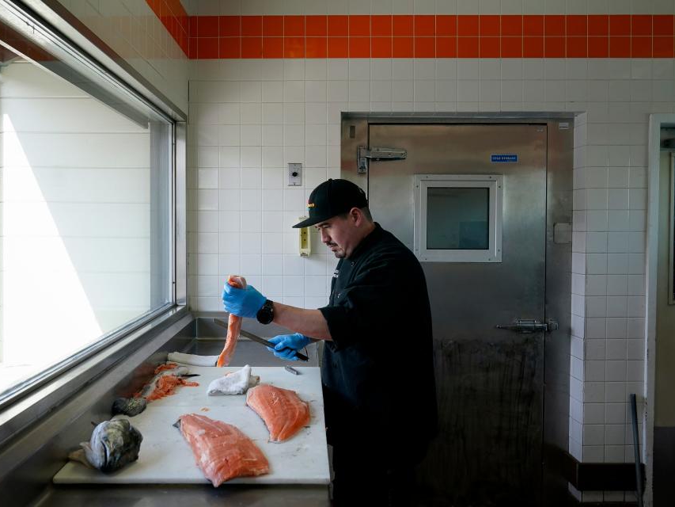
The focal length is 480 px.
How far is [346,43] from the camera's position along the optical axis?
3028 mm

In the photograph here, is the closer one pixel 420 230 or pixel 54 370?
pixel 54 370

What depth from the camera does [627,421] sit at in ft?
9.85

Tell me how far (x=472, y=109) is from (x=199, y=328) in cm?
221

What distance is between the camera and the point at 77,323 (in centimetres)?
218

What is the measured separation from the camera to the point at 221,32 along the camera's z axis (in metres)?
3.04

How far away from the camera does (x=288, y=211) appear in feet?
10.1

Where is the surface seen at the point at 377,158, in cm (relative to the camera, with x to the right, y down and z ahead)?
(25, -62, 311)

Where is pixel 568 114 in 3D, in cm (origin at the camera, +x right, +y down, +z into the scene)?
(147, -88, 307)

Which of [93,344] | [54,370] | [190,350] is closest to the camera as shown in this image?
[54,370]

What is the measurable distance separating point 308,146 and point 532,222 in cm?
153

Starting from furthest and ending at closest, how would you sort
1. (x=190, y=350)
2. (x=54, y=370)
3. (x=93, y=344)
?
(x=190, y=350), (x=93, y=344), (x=54, y=370)

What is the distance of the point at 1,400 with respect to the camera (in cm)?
135

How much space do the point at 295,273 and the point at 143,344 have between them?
109cm

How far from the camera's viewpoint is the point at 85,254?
89.8 inches

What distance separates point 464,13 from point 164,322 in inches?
102

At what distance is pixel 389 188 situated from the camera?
312cm

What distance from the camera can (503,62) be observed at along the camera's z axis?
301cm

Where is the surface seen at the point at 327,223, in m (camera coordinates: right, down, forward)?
(-0.04, -0.13, 2.04)

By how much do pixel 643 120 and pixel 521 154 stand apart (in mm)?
735

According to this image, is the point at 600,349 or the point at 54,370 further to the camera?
the point at 600,349

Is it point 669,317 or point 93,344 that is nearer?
point 93,344

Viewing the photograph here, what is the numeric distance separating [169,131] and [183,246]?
2.42ft
